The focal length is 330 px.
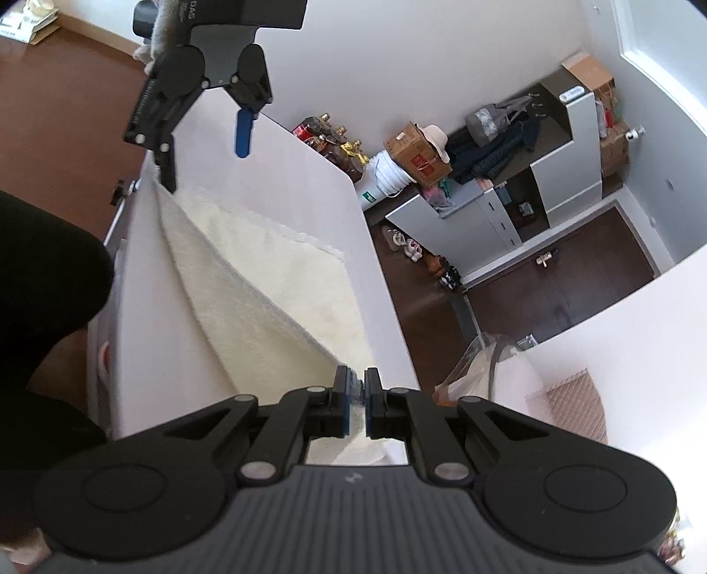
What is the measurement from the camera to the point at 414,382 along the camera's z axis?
1.394ft

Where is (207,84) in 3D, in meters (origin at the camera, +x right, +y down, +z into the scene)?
(-0.118, -0.174, 0.203)

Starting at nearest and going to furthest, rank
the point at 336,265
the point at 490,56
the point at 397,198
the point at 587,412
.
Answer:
1. the point at 336,265
2. the point at 587,412
3. the point at 490,56
4. the point at 397,198

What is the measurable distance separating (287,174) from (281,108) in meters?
1.631

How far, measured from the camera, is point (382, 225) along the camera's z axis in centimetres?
249.1

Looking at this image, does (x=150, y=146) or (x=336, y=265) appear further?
(x=336, y=265)

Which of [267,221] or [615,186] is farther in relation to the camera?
[615,186]

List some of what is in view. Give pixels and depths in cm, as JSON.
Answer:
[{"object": "grey cabinet", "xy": [464, 220], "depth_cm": 259.4}, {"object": "bucket", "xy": [389, 176], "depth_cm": 205.3}]

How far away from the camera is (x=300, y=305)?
0.310m

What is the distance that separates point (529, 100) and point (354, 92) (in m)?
1.349

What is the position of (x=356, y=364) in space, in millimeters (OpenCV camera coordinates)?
(3, 67, 337)

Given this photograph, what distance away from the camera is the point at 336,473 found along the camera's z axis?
0.056 m

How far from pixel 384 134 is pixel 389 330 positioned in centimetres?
197.0

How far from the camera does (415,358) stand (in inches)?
78.18

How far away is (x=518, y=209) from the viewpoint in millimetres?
3052

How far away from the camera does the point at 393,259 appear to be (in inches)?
96.81

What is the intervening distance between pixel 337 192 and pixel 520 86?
7.338ft

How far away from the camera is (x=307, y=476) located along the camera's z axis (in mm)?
55
